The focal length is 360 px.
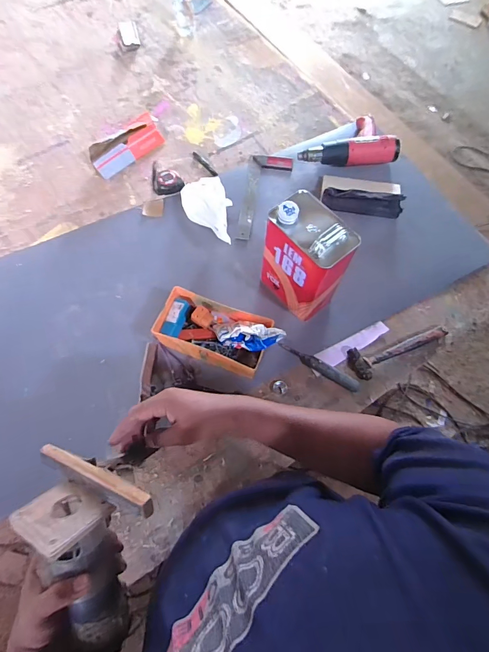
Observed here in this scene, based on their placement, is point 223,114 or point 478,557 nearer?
point 478,557

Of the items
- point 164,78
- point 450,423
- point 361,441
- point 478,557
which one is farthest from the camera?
point 450,423

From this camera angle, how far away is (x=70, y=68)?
126.0 cm

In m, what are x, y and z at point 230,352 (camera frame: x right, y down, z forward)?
(-0.032, 0.059, 0.824)

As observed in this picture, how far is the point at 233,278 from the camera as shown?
92.5cm

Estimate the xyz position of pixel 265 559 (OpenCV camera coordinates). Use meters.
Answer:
(0.018, 0.201, 0.311)

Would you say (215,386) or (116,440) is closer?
(116,440)

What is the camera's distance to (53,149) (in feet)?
3.599

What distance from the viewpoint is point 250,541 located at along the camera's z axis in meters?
0.364

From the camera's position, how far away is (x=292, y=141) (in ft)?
3.657

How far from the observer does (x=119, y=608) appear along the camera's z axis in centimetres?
45.5

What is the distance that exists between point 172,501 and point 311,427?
1.304 feet

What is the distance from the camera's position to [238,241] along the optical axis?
3.155 feet

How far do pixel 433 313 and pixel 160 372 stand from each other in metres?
0.678

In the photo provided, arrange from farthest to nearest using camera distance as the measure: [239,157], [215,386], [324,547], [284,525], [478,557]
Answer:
[239,157], [215,386], [284,525], [324,547], [478,557]

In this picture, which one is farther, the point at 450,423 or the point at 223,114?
the point at 450,423

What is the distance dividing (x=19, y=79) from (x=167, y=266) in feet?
3.093

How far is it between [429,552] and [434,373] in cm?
168.9

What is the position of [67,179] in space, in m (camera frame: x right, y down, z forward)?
(-0.507, -0.420, 1.035)

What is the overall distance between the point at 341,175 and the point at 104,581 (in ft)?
3.536

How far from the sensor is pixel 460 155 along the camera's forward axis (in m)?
2.332

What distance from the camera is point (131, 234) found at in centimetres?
95.3

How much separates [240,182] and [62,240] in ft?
1.653
